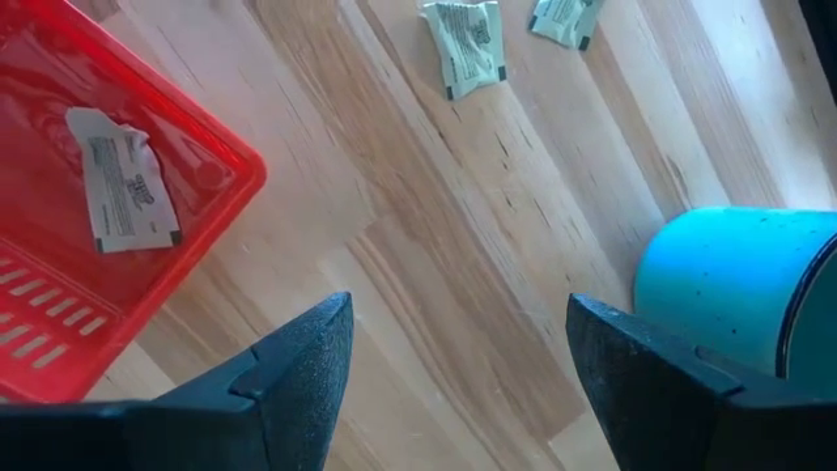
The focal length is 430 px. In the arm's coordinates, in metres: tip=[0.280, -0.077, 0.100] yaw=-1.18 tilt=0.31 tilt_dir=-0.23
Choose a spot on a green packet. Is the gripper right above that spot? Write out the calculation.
Green packet: pixel (466, 28)
Going straight down, the gripper lands at: (405, 249)
Offset right in the picture ≈ 0.028 m
Offset up in the picture ≈ 0.106 m
Picture right, in the arm's axes = (cos(yaw), sin(yaw)) = (cos(-1.18), sin(-1.18)) = (0.381, -0.925)
Picture up, in the arm's axes = (-sin(yaw), cos(yaw)) = (0.925, 0.381)
Move = offset right × picture right + offset up × picture up = 0.028 × (0.381, -0.925) + 0.106 × (0.925, 0.381) = (0.109, 0.014) m
Target = tip + move = (0.280, -0.077) + (0.109, 0.014) = (0.389, -0.063) m
Length of the move = √(0.109² + 0.014²) = 0.110 m
Lined up (within 0.02 m)? 0.110 ≥ 0.02, so no
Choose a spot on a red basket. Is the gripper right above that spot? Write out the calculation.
Red basket: pixel (83, 296)
Going straight down, the gripper lands at: (405, 249)
Offset right in the picture ≈ -0.146 m
Offset up in the picture ≈ -0.017 m
Picture right, in the arm's axes = (cos(yaw), sin(yaw)) = (cos(-1.18), sin(-1.18)) = (0.381, -0.925)
Picture up, in the arm's axes = (-sin(yaw), cos(yaw)) = (0.925, 0.381)
Move = offset right × picture right + offset up × picture up = -0.146 × (0.381, -0.925) + (-0.017) × (0.925, 0.381) = (-0.071, 0.129) m
Target = tip + move = (0.280, -0.077) + (-0.071, 0.129) = (0.209, 0.052) m
Length of the move = √((-0.071)² + 0.129²) = 0.147 m
Lined up (within 0.02 m)? 0.147 ≥ 0.02, so no
